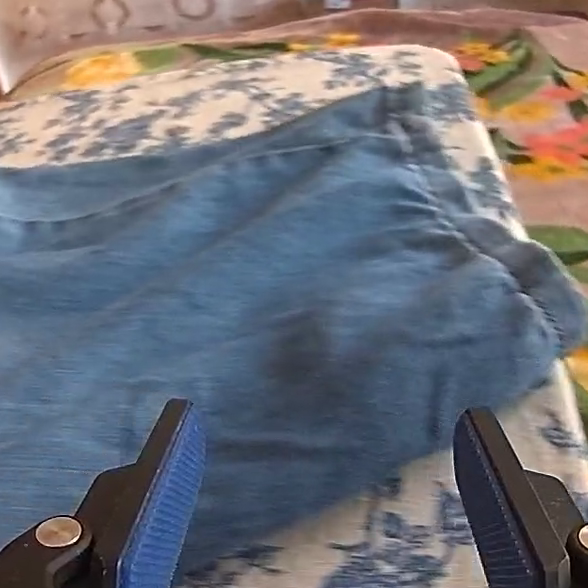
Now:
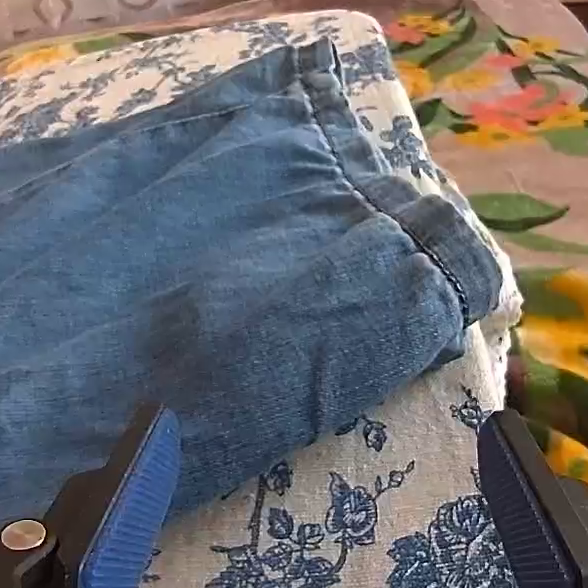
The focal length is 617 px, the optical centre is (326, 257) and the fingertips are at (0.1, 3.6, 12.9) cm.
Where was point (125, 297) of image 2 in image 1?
[246, 317]
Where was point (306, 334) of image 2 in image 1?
[427, 360]
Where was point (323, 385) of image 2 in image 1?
[442, 405]
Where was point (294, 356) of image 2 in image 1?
[417, 379]
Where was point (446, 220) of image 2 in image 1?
[543, 264]
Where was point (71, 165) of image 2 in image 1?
[177, 186]
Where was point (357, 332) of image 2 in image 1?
[470, 360]
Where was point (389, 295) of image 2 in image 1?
[497, 329]
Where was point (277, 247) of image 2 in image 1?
[390, 279]
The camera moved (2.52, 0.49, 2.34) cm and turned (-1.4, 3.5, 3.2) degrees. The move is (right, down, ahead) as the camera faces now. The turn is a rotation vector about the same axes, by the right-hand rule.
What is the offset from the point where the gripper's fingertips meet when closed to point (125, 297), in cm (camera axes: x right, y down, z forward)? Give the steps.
Match in image 1: (246, 317)
Lens distortion: too large to triangulate
Depth by eye: about 19.0 cm
Right of the camera: about -6.4 cm
Down from the camera: about 1.3 cm
Offset = (right, down, depth) - fingertips = (-6.4, 1.3, 19.0) - (0.1, 3.6, 12.9) = (-6.5, -2.3, 6.1) cm
If I closed now, would that point be between the fingertips? no
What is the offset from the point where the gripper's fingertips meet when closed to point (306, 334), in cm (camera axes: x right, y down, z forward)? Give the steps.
Match in image 1: (427, 360)
Lens distortion: small
With the camera's turn undone = (427, 360) rotated by (1.4, -3.5, -3.2) degrees = (393, 339)
Disparity in x = 393 - 306 = 87 px
Pixels from centre = 393 - 326 = 67 px
Depth = (focal length * move right - pixels from centre * move ahead) / disparity = (617 * 2.52 - 67 * 2.34) / 87 = (1554.84 - 156.78) / 87 = 1398.06 / 87 = 16.1 cm
Right of the camera = (x - centre x) * depth / focal length = (306 - 326) * 16.1 / 617 = -0.5 cm
Down from the camera = (y - centre y) * depth / focal length = (334 - 257) * 16.1 / 617 = 2.0 cm
Offset = (right, down, depth) - fingertips = (-0.5, 2.0, 16.1) - (0.1, 3.6, 12.9) = (-0.6, -1.6, 3.2) cm
If I closed now, would that point be between the fingertips? no
